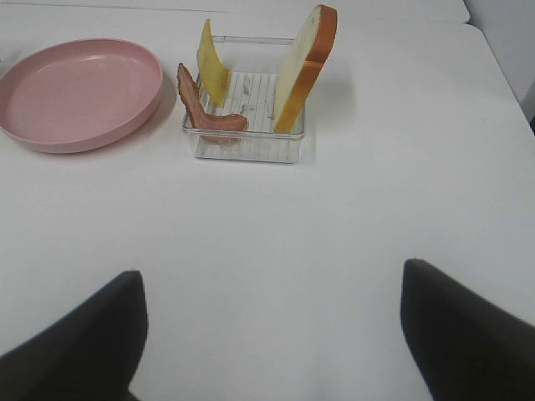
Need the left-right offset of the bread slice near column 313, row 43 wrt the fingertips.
About 53 mm to the right.

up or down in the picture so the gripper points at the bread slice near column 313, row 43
Camera frame says up.

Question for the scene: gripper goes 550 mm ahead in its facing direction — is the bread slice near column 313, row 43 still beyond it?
No.

